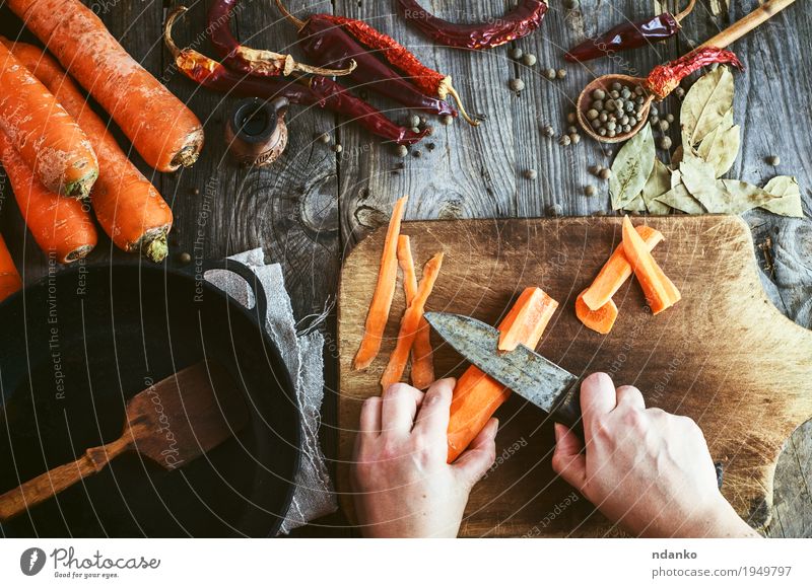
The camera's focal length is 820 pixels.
Planning a pinch grasp: is the whole carrot at (116, 175) narrower than the 6.5 cm finger gap? Yes or no? Answer: yes
For a two-finger grasp, how wide is the kitchen knife, in cm? Answer: 2.9
The dried red chili pepper at (283, 87), length end to end, in cm? Answer: 20.5
